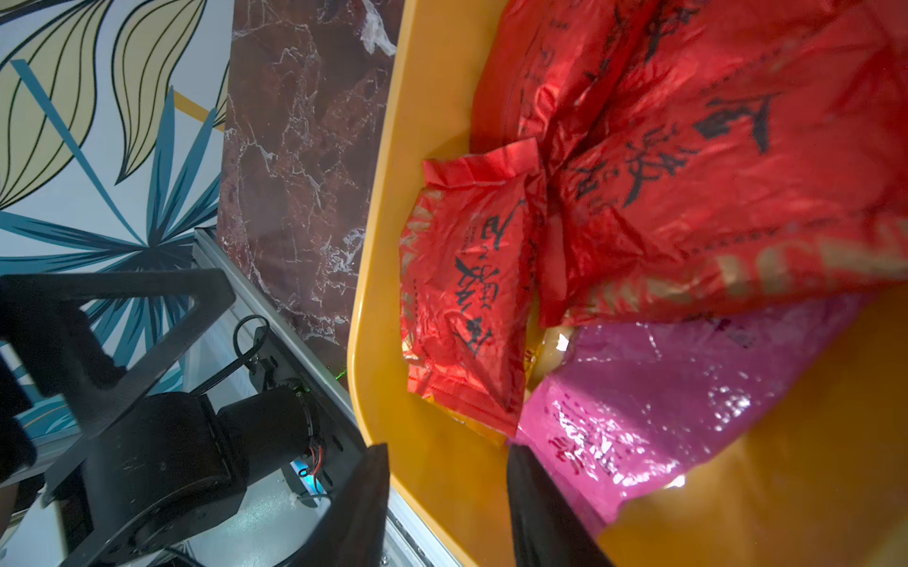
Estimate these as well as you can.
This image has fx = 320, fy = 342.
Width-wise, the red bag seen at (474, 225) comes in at 53 mm.
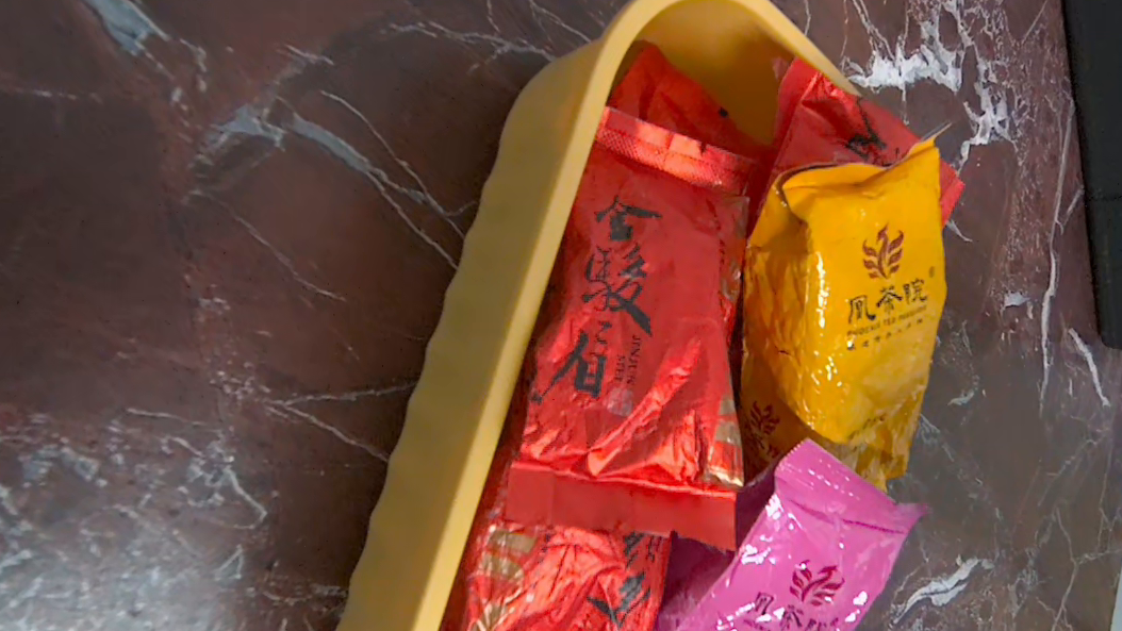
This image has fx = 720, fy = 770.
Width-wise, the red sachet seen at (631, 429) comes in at 43 mm.
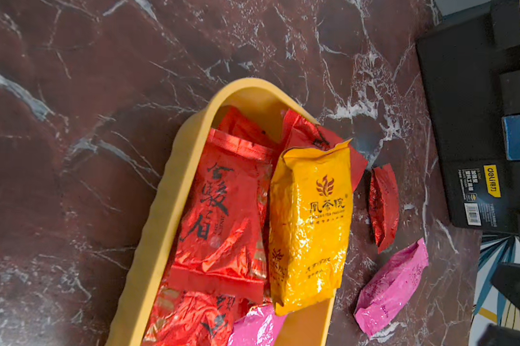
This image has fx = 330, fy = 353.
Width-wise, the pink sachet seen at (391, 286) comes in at 52 mm.
